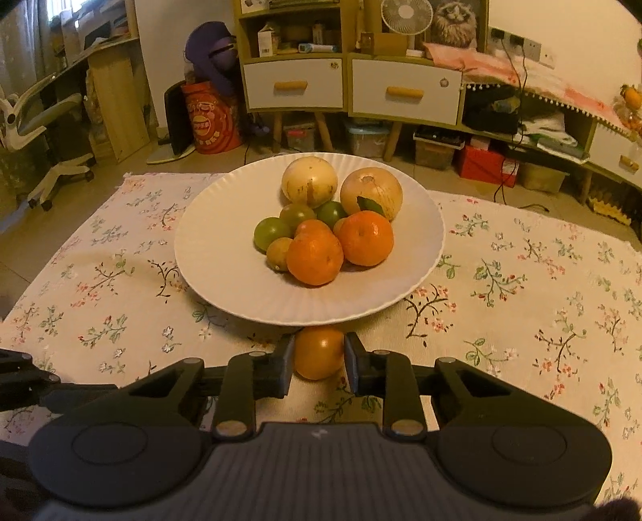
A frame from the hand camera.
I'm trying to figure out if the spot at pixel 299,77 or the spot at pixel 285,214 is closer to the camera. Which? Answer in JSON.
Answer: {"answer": "spot at pixel 285,214"}
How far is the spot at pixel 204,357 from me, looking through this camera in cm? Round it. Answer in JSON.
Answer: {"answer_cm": 19}
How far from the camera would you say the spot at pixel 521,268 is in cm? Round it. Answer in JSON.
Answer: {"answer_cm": 22}
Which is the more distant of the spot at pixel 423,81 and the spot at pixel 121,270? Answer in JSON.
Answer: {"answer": "spot at pixel 423,81"}
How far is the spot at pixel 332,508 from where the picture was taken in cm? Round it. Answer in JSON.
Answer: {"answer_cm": 3}
